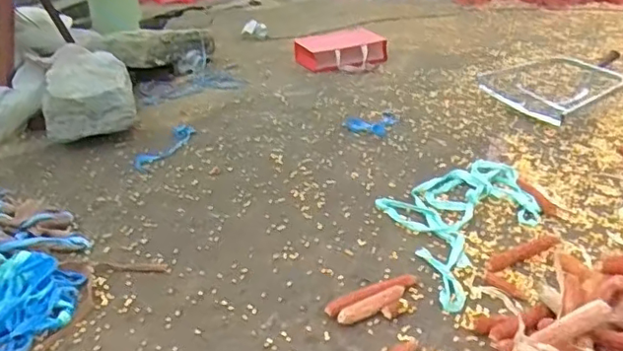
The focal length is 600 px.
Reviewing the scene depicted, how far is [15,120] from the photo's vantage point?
2.500 metres

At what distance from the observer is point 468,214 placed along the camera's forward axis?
1.558m

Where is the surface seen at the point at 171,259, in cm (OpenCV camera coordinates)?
(-34.4, 20.6, 146.2)

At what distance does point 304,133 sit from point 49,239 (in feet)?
3.144

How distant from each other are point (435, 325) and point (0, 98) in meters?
2.129

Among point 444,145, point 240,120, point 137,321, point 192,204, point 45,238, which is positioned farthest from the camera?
point 240,120

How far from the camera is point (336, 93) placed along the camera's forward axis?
2.642m

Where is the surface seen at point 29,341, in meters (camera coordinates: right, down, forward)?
(-0.571, 0.336, 1.208)

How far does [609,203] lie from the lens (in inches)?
61.75

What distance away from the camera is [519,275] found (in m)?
1.297

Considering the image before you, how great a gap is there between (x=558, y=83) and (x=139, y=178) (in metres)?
1.750

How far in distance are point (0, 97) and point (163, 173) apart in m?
1.030

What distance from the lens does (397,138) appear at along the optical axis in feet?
6.837

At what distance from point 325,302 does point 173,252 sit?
0.439 meters

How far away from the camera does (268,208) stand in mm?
1672

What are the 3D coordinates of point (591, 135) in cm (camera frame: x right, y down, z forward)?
(93.4, -13.3, 198.9)

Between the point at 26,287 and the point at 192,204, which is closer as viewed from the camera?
the point at 26,287

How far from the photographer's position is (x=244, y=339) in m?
1.177

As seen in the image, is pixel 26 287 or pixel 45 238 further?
pixel 45 238

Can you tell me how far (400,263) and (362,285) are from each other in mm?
124

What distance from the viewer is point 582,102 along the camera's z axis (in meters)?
2.283

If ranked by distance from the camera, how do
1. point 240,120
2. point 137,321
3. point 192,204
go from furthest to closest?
point 240,120 > point 192,204 > point 137,321

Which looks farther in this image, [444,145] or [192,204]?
[444,145]
